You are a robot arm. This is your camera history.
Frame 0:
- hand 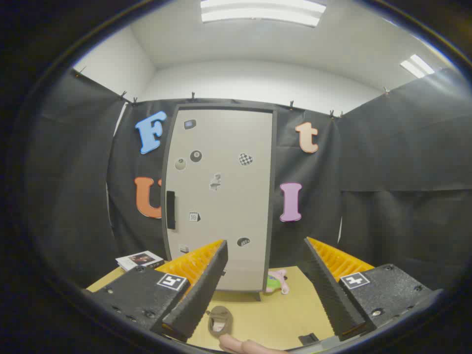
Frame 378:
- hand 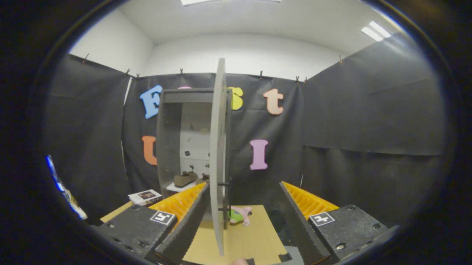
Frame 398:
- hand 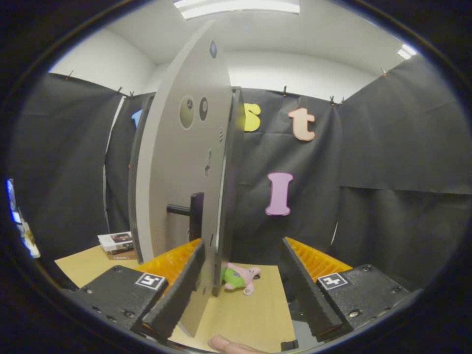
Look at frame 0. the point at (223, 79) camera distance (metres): 1.29
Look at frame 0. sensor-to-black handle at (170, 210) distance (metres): 0.49
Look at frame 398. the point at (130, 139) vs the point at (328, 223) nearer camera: point at (328, 223)
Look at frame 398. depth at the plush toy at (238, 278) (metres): 0.60
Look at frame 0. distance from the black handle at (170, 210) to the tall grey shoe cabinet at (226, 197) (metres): 0.20
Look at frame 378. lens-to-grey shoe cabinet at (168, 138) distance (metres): 0.77
